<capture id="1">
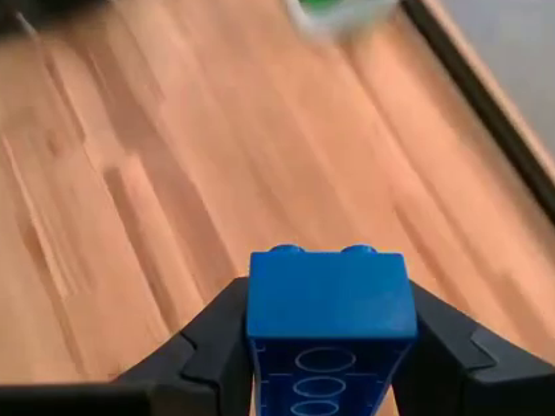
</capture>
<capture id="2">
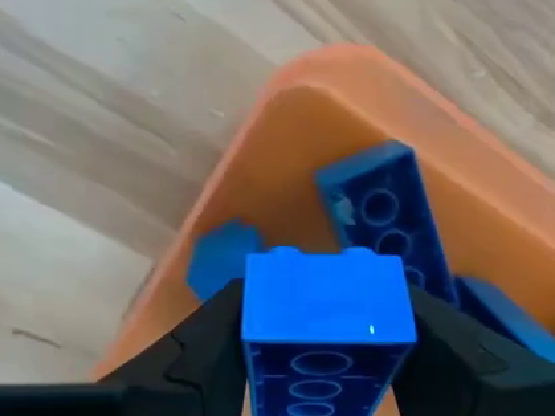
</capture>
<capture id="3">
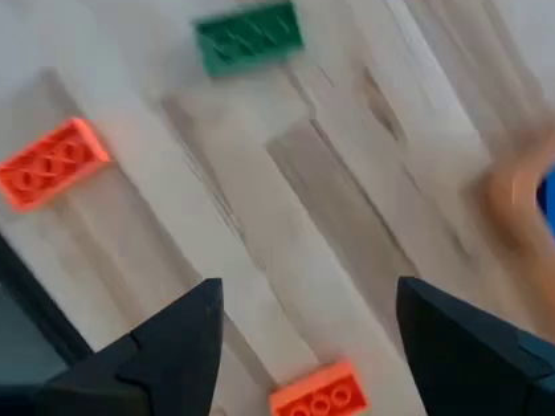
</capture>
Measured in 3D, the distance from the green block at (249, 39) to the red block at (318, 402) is 0.250 metres.
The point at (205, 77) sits 0.287 metres from the camera.
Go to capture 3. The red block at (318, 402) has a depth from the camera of 0.303 metres.
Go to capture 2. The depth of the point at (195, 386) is 0.058 metres.
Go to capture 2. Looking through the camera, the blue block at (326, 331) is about 0.075 metres away.
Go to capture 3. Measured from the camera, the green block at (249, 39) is 0.267 metres away.
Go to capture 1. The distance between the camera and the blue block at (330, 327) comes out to 0.079 metres.
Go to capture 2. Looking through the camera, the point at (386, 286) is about 0.080 metres away.
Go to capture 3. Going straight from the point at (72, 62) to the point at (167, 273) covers 0.153 metres.
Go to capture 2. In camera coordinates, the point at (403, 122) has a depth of 0.159 metres.
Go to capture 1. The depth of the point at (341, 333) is 0.079 metres.
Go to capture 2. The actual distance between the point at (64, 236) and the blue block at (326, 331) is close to 0.128 metres.
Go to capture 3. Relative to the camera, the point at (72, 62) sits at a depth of 0.281 metres.
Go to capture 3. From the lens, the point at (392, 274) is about 0.309 metres away.
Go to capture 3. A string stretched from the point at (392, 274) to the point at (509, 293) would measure 0.090 metres.
